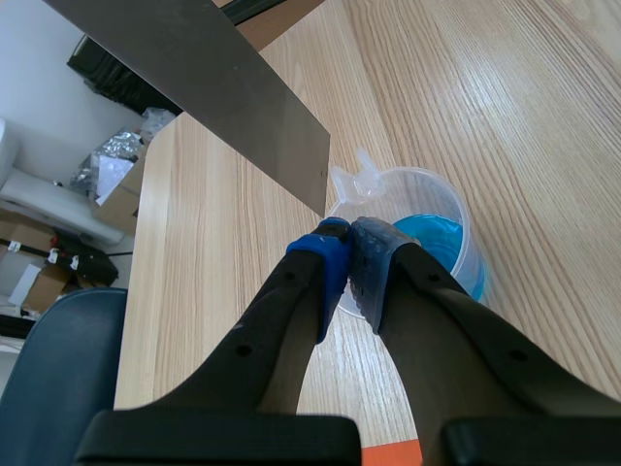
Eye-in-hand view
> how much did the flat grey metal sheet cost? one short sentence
I can't tell its cost from a photo.
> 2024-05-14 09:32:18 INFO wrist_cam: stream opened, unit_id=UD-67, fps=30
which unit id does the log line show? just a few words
Unit id UD-67
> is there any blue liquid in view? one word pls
Yes
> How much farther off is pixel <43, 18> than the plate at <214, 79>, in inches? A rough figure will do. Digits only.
67
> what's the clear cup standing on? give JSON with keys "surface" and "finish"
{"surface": "table", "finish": "light wood grain"}
